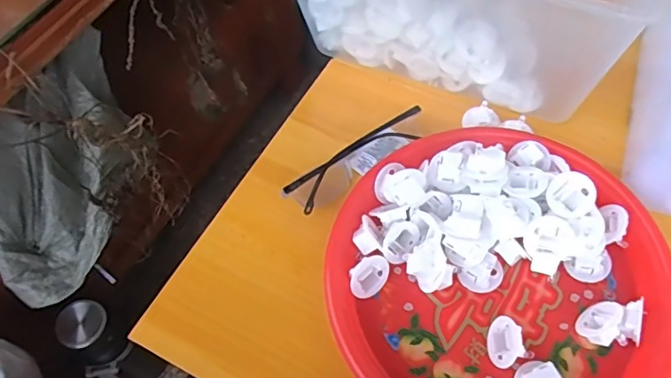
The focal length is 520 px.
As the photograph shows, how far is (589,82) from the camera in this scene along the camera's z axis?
391 mm

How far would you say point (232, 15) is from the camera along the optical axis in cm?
87.2

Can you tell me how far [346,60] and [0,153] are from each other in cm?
40.4

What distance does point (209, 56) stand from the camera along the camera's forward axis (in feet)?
2.219

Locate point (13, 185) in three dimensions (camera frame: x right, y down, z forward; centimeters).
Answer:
(-35.8, -0.4, 60.3)

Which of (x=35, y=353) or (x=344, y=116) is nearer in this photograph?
(x=344, y=116)

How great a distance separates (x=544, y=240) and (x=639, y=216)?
0.265 feet

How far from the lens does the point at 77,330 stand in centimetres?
66.2

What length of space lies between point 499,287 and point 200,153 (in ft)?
2.167

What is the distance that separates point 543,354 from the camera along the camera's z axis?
0.347 m

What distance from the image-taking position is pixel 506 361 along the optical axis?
33.4 cm

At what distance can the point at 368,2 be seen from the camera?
0.432 metres

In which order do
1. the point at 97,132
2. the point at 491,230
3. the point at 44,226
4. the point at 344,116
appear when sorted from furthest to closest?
the point at 44,226 > the point at 97,132 > the point at 344,116 > the point at 491,230

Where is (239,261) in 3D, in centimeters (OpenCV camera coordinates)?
(-7.1, 5.4, 39.1)

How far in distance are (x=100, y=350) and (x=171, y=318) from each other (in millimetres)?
383

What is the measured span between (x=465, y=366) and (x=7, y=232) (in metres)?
0.515

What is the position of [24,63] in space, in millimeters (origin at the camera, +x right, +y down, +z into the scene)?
(-293, -118, 512)

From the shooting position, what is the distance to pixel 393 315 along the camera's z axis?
369 mm

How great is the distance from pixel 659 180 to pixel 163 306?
39.4 cm

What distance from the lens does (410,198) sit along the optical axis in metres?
0.384

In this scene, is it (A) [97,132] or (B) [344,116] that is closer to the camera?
(B) [344,116]

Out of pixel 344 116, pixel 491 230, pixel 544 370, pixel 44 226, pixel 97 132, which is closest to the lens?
pixel 544 370

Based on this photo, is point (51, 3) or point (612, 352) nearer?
point (612, 352)
